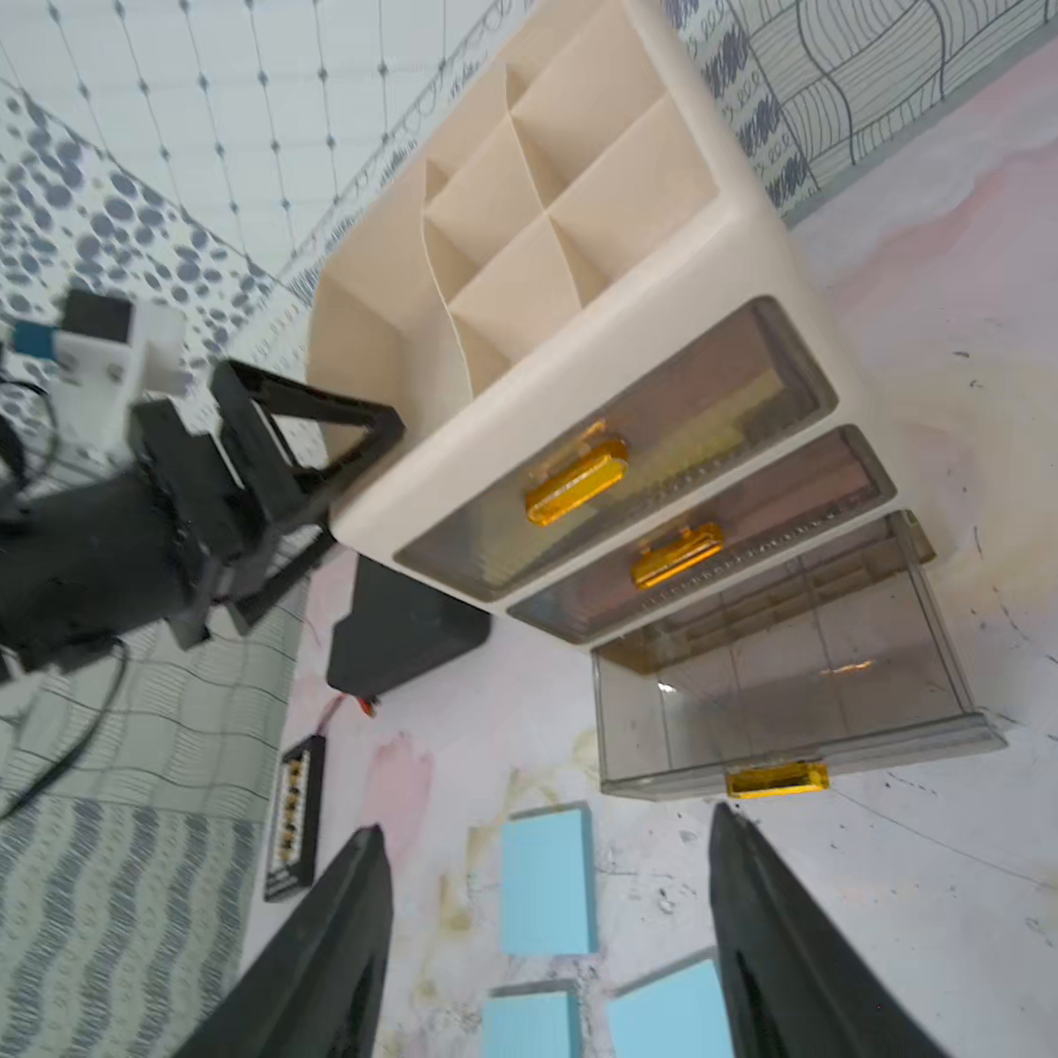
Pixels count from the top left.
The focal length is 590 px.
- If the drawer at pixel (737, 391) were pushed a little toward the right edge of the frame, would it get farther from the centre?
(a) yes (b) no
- a
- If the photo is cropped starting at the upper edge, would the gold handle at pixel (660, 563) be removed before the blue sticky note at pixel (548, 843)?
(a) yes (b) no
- a
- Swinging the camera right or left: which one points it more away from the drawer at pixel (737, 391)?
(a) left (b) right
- a
